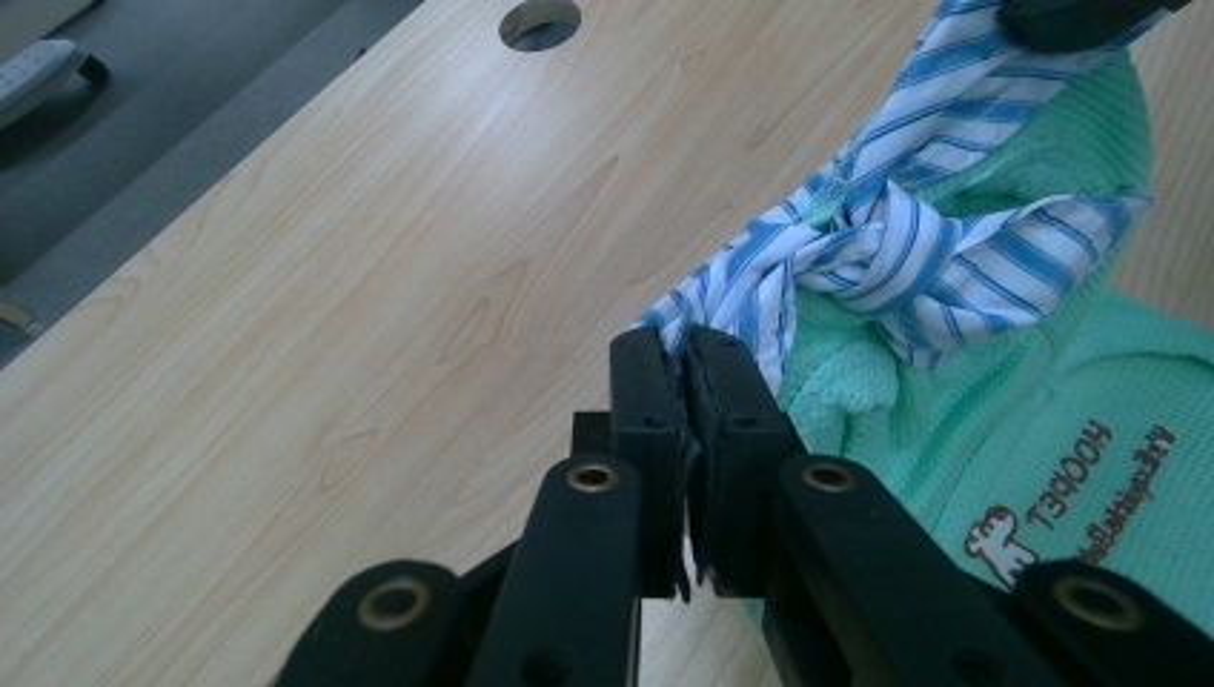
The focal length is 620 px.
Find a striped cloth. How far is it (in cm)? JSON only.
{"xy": [954, 279], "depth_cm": 10.8}
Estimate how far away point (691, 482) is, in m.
0.09
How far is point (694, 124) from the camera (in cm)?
30.9
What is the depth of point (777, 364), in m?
0.10
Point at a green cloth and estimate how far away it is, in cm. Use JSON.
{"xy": [1037, 445], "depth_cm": 20.8}
